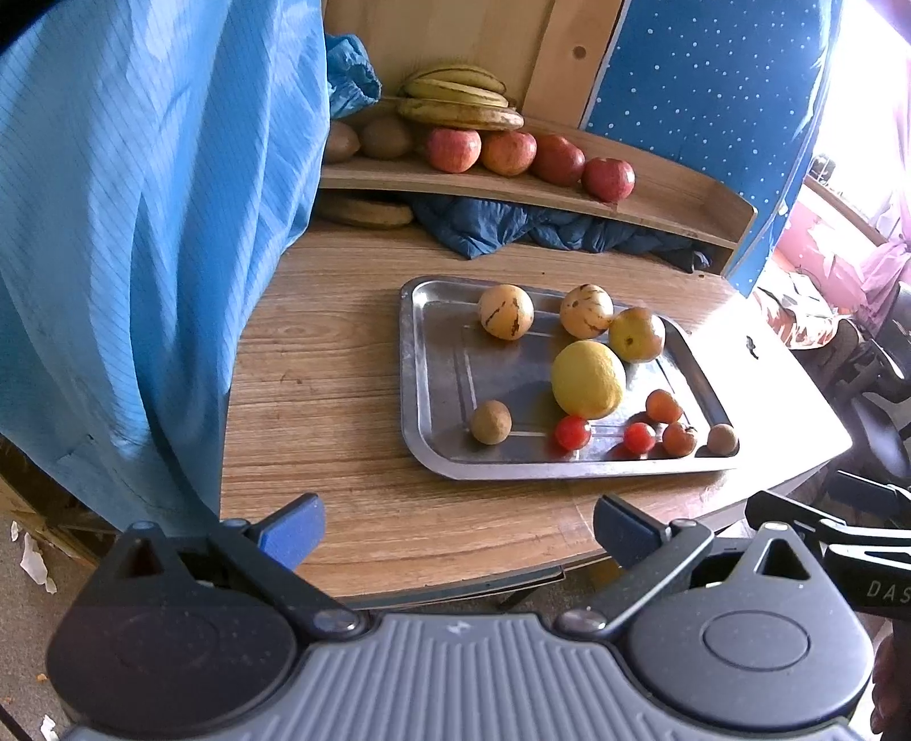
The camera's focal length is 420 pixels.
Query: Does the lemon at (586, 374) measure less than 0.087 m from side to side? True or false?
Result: true
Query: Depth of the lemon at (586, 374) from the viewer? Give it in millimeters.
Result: 277 mm
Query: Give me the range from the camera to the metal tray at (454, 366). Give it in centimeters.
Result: 31.7 cm
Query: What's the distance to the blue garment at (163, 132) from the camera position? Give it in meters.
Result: 0.152 m
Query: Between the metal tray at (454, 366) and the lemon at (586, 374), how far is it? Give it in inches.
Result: 3.9 in
